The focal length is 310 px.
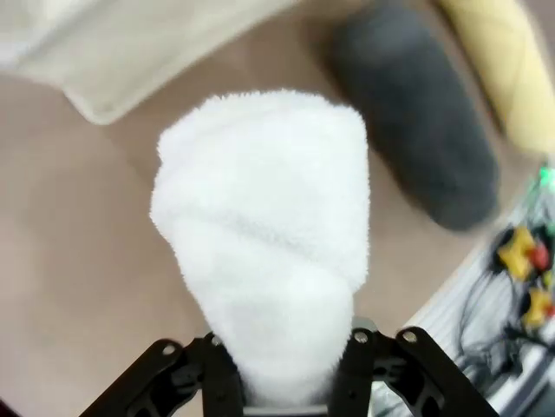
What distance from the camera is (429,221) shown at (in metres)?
0.28

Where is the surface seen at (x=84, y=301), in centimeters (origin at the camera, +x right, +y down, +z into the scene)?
(-15.7, 7.2, 21.7)

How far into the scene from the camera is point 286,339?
0.09 m

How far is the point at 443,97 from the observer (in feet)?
0.61

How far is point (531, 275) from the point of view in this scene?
55.0 cm

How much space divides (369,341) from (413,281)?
0.22 meters

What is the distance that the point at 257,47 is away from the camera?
0.718 ft

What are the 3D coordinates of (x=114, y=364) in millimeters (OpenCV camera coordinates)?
(-143, 133, 231)

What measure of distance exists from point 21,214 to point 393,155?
0.30 m

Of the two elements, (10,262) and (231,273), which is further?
(10,262)

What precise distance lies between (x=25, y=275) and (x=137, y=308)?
0.344 ft

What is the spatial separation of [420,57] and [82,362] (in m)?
0.36

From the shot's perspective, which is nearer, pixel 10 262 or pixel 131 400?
pixel 131 400

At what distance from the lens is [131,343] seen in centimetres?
23.2

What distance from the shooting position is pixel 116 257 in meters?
0.22

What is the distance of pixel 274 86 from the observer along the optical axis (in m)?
0.23

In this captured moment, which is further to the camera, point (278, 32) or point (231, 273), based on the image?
point (278, 32)
